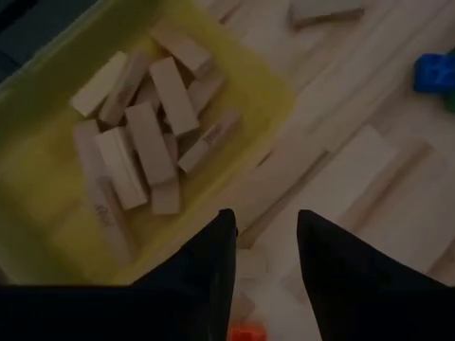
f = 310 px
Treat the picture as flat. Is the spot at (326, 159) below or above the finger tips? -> above
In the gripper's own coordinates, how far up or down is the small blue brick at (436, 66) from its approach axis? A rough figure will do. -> up 5 cm
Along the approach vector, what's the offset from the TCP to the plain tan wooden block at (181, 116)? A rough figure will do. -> about 18 cm
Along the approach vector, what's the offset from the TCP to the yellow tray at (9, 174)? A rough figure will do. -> about 18 cm
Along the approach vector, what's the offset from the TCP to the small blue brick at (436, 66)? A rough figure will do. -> about 22 cm
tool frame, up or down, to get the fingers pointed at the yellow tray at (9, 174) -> down
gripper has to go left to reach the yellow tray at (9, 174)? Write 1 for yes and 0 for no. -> 1
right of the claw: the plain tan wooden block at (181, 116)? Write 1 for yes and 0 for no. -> 0
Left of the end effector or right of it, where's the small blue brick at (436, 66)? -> right
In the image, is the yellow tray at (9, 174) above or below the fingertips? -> above
